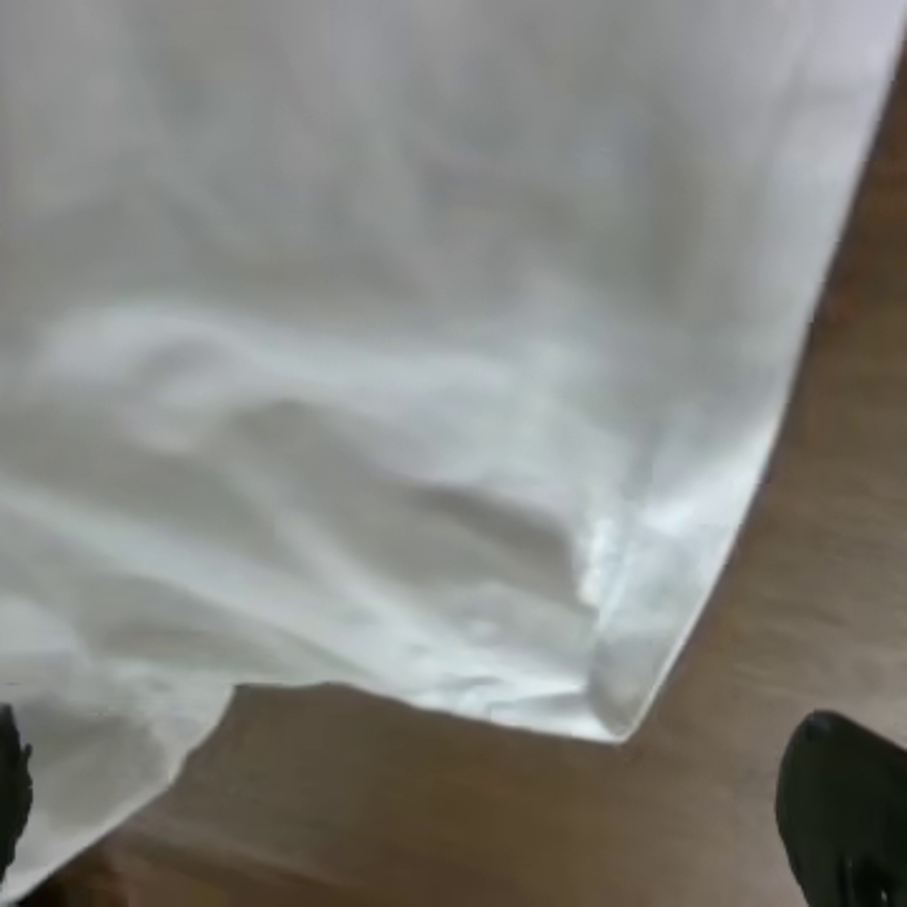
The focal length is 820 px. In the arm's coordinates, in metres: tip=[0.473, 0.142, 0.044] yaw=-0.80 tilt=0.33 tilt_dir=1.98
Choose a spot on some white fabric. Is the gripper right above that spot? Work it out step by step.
White fabric: pixel (235, 328)
Going straight down, the gripper lands at: (495, 563)
Gap right in the image ≈ -0.048 m
Gap up in the image ≈ 0.038 m
Image right, in the arm's axes = (cos(yaw), sin(yaw)) = (cos(-0.80), sin(-0.80)) = (0.697, -0.717)
Image up, in the arm's axes = (-sin(yaw), cos(yaw)) = (0.717, 0.697)
Move = gap right · image right + gap up · image up = -0.048 · (0.697, -0.717) + 0.038 · (0.717, 0.697) = (-0.006, 0.061) m
Target = tip + move = (0.473, 0.142) + (-0.006, 0.061) = (0.467, 0.203) m
Length of the move = √((-0.006)² + 0.061²) = 0.061 m
Lined up (within 0.02 m)? 0.061 ≥ 0.02, so no
